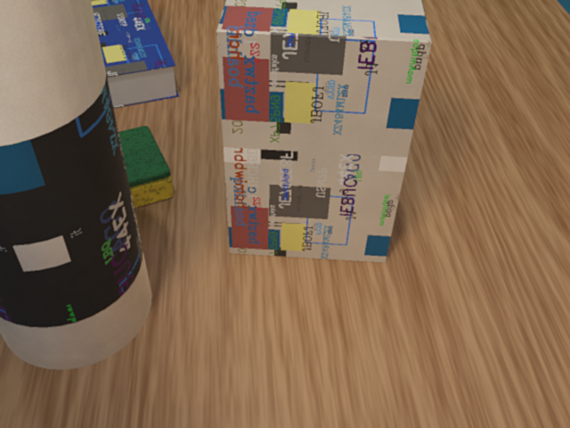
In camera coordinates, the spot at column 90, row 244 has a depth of 11 inches.
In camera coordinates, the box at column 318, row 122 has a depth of 13 inches.
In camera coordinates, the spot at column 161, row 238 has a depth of 16 inches.
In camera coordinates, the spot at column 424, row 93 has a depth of 21 inches.
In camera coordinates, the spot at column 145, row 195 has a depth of 17 inches.
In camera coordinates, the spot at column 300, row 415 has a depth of 13 inches.
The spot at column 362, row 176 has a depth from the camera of 14 inches.
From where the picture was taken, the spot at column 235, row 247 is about 16 inches away.
